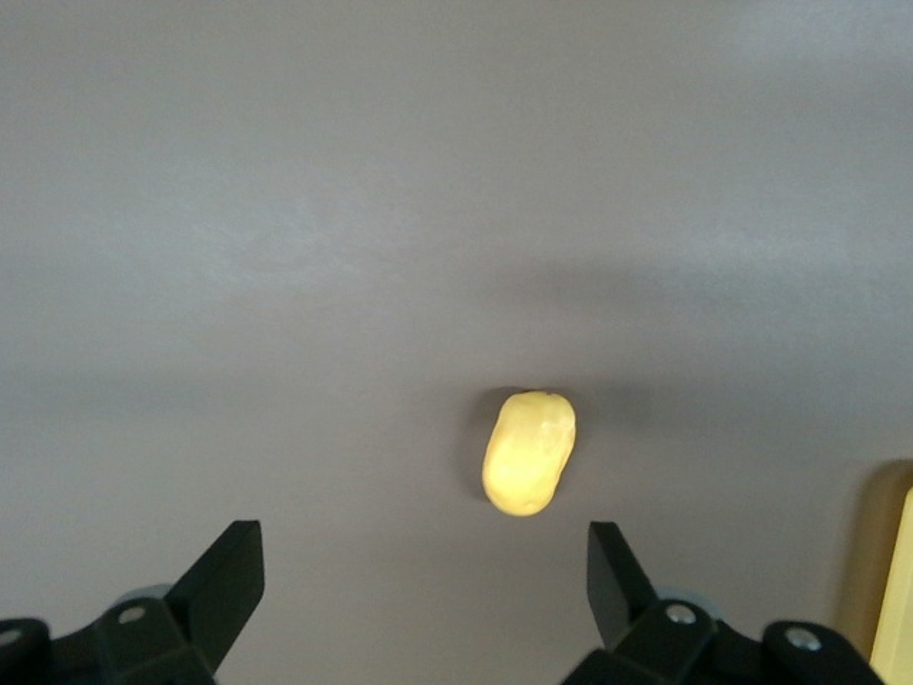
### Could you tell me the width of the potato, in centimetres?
The physical width of the potato comes out to 5.6 cm.

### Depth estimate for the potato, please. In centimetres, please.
The estimated depth of the potato from the camera is 37.2 cm.

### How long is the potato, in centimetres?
Along its longest axis, the potato measures 9.1 cm.

